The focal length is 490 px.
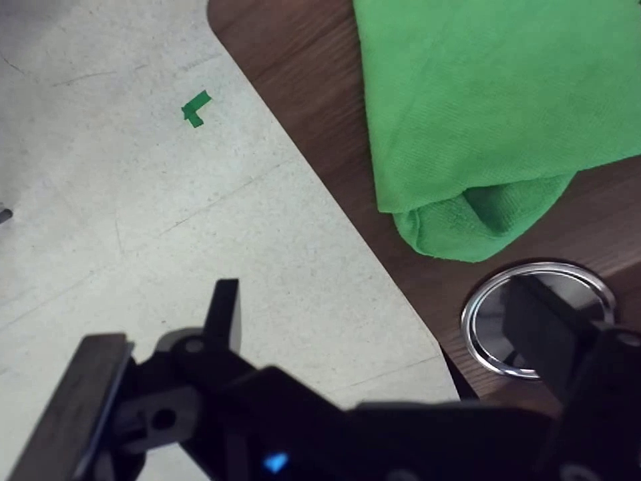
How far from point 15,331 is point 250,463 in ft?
5.260

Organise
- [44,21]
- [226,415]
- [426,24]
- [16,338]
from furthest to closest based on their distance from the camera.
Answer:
[16,338] → [44,21] → [426,24] → [226,415]

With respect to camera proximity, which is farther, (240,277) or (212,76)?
(240,277)

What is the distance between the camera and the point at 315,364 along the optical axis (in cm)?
130.3

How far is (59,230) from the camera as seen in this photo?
4.026ft

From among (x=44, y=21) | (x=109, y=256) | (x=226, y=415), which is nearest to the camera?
(x=226, y=415)

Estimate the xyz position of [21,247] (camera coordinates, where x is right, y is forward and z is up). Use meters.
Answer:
(-0.799, 1.268, -0.019)

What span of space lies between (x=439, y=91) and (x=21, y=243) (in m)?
1.312

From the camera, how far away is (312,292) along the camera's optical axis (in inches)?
47.20

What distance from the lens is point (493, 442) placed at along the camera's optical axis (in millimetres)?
91

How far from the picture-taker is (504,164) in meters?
0.287

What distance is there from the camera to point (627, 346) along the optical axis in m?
0.120

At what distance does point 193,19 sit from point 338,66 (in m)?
0.776

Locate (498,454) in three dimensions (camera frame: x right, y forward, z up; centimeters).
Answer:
(3.1, 8.9, -3.8)

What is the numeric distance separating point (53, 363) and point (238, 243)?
769 millimetres

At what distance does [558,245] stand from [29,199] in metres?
1.250

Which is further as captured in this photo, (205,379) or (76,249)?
(76,249)

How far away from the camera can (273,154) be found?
3.432 feet

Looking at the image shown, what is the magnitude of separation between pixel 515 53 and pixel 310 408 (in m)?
0.248

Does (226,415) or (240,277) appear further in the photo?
(240,277)

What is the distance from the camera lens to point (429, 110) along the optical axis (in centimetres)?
28.3

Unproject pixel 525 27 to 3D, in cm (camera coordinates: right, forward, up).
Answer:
(10.8, 26.6, 11.3)

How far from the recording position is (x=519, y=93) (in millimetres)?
277
